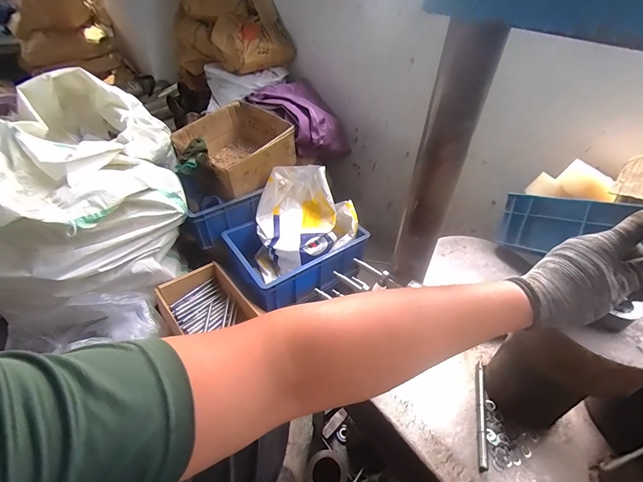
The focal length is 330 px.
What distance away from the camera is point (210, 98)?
58.28 inches

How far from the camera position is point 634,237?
1.056ft

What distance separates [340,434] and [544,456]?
0.52m

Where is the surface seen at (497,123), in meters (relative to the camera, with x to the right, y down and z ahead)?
(0.511, -0.340, 0.947)

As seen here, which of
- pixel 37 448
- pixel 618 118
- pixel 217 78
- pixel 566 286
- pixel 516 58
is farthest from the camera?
pixel 217 78

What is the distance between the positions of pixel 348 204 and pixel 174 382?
89.5 centimetres

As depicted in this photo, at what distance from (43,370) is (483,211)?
1130 millimetres

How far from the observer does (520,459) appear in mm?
455

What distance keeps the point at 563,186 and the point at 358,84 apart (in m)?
0.83

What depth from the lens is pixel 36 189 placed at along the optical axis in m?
0.73

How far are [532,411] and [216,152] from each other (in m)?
1.17

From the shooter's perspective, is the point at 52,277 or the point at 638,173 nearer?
the point at 638,173

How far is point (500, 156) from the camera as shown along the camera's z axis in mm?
974

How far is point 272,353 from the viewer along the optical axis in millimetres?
253

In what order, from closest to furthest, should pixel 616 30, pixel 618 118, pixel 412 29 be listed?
pixel 616 30 → pixel 618 118 → pixel 412 29

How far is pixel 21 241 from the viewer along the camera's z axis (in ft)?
2.50

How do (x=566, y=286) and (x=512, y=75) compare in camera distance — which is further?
(x=512, y=75)

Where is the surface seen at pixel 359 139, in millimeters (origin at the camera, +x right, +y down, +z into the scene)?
(160, -429, 1380)

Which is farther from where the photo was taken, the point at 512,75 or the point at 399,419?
the point at 512,75

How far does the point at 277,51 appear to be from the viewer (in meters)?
1.41

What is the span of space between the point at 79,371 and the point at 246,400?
0.363ft

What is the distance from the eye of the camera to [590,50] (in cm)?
72.8

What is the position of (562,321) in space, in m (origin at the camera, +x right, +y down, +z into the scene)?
(0.247, 0.082, 0.334)
